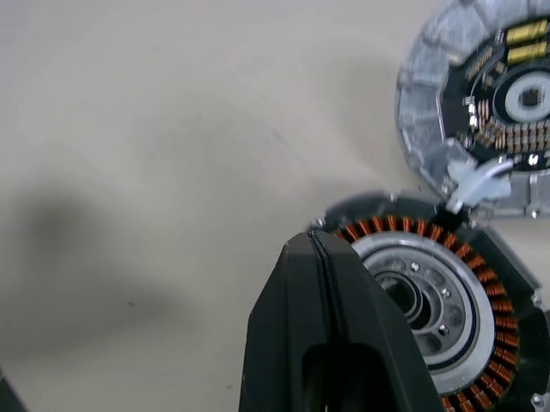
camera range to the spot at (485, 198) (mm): 133
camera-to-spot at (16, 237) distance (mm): 164
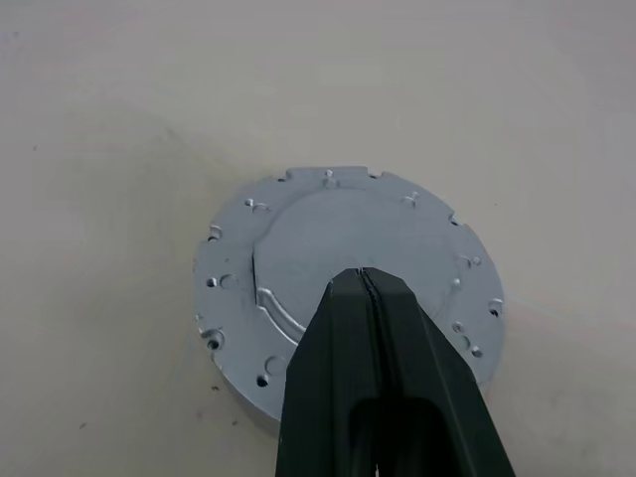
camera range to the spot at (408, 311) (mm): 69
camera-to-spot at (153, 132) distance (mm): 189
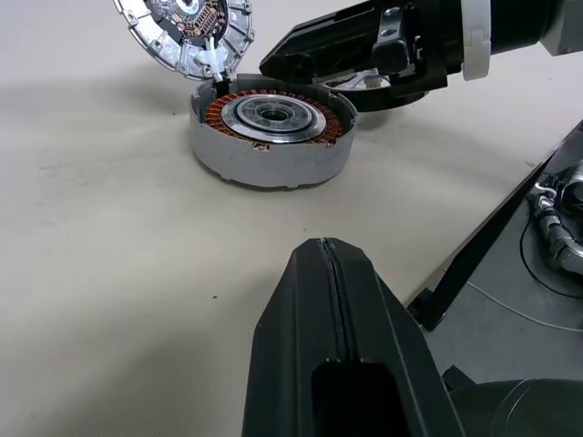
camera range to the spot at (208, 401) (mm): 108
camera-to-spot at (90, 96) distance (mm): 238
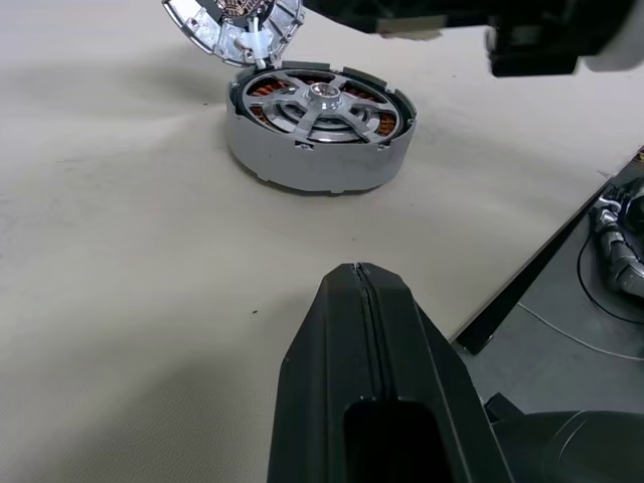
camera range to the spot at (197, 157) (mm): 193
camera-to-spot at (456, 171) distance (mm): 216
